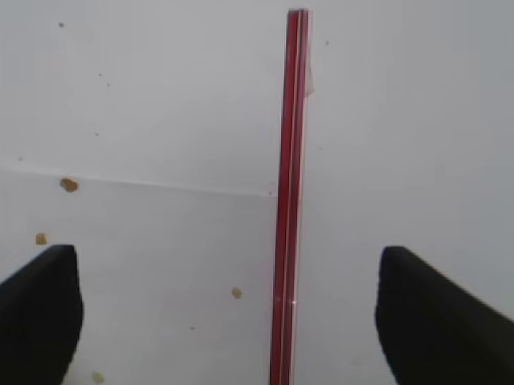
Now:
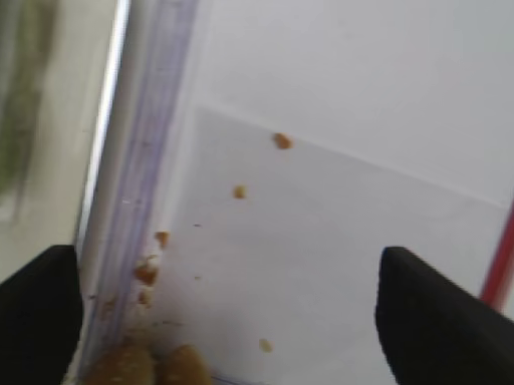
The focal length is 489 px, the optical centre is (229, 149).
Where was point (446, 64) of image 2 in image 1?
[188, 91]
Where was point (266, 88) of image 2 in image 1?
[46, 143]
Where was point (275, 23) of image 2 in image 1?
[41, 88]
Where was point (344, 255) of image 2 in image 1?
[148, 274]
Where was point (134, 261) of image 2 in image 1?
out of view
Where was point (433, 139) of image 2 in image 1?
[195, 155]
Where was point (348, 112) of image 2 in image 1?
[120, 148]
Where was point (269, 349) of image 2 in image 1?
[103, 381]
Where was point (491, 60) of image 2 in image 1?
[223, 80]
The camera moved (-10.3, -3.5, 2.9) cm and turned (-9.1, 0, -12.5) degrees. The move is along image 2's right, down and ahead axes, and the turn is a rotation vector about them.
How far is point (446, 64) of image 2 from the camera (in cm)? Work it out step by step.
Match in image 1: (188, 91)
Lens distortion: small
Corrected for the turn = (188, 91) rotated by (9.1, 0, 12.5) degrees = (209, 3)
Shift in x = 209 - 446 = -237 px
Pixels from centre = 209 - 229 = -20 px
Depth = (focal length * move right - pixels from centre * move ahead) / shift = (489 * (-10.3) - (-20) * 2.9) / (-237) = (-5036.7 - (-58)) / (-237) = -4978.7 / (-237) = 21.0 cm
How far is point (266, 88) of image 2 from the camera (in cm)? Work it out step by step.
Match in image 1: (46, 143)
Lens distortion: small
Corrected for the turn = (46, 143) rotated by (9.1, 0, 12.5) degrees = (56, 24)
Shift in x = 56 - 266 = -210 px
Pixels from centre = 56 - 229 = -173 px
Depth = (focal length * move right - pixels from centre * move ahead) / shift = (489 * (-10.3) - (-173) * 2.9) / (-210) = (-5036.7 - (-501.7)) / (-210) = -4535 / (-210) = 21.6 cm
